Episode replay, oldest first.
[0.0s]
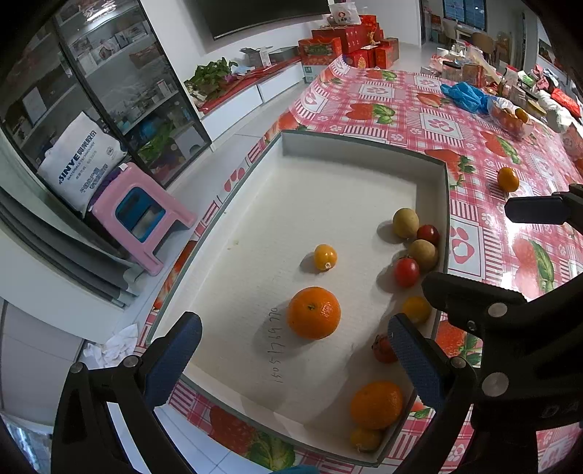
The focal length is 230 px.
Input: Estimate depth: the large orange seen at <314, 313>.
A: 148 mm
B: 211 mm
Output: A
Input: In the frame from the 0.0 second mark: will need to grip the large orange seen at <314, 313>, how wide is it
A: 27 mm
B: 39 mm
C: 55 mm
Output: B
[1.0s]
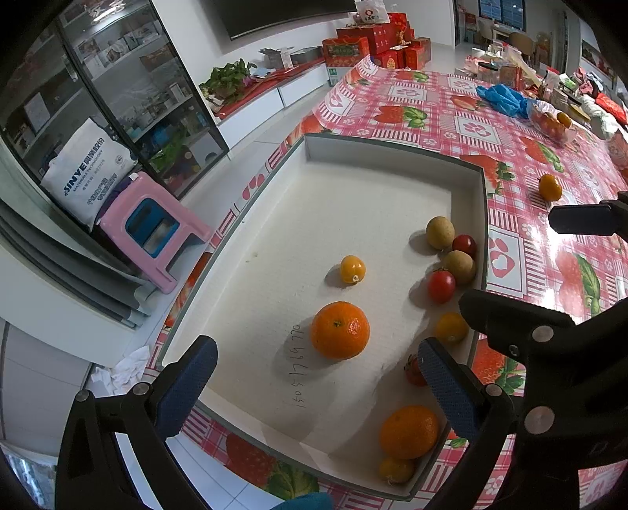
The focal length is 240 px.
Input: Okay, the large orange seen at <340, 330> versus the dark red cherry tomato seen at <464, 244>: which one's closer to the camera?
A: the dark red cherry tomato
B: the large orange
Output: B
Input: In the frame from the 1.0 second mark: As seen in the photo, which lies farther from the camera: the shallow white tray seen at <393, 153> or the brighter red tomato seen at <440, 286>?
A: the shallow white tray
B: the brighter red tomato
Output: A
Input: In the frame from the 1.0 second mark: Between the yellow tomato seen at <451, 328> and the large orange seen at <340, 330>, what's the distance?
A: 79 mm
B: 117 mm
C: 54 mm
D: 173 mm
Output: A
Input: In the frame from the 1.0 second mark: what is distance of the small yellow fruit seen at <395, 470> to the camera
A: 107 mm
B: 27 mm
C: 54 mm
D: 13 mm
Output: A
